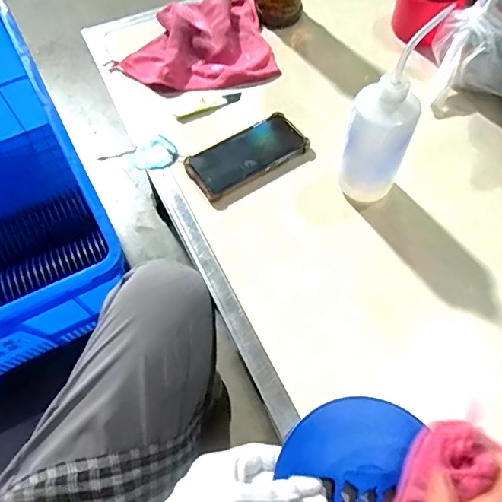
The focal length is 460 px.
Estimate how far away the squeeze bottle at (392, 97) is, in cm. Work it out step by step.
Edges: (433, 17), (375, 202)
Real size parallel to the image plane ~ 21.7 cm
Apparent size = sqrt((433 - 375)**2 + (202 - 17)**2) = 194 px
Distance from the camera = focal length * real size / apparent size = 460 * 21.7 / 194 = 51.5 cm
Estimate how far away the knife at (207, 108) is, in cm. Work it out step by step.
Edges: (174, 115), (241, 92)
Real size parallel to the image plane ~ 10.5 cm
Apparent size = sqrt((241 - 174)**2 + (115 - 92)**2) = 71 px
Distance from the camera = focal length * real size / apparent size = 460 * 10.5 / 71 = 68.0 cm
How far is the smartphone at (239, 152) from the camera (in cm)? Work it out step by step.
Edges: (195, 183), (296, 128)
Real size parallel to the image plane ~ 15.5 cm
Apparent size = sqrt((296 - 195)**2 + (183 - 128)**2) = 115 px
Distance from the camera = focal length * real size / apparent size = 460 * 15.5 / 115 = 62.0 cm
